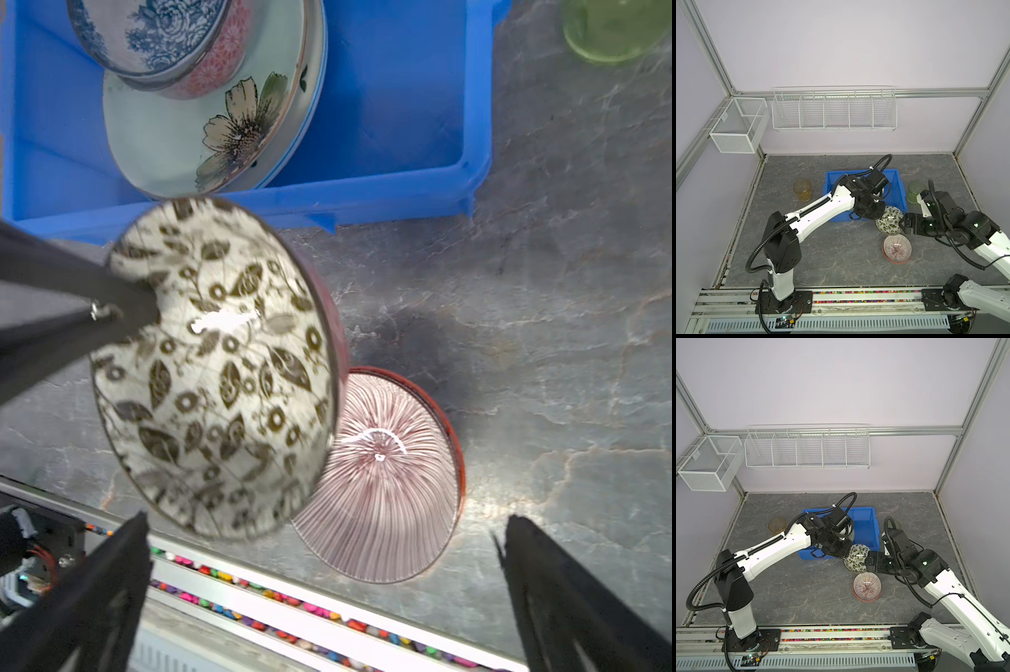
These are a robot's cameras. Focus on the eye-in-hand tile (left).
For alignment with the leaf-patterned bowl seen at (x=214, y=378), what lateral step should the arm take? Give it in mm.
left: 55 millimetres
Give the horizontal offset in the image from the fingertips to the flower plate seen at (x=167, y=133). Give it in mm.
left: 129 millimetres
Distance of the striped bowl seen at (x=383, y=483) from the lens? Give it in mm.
244 millimetres
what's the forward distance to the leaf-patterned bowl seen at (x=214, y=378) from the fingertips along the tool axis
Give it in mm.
96 millimetres
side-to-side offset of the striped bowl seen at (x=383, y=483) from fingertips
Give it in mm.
right: 39 millimetres
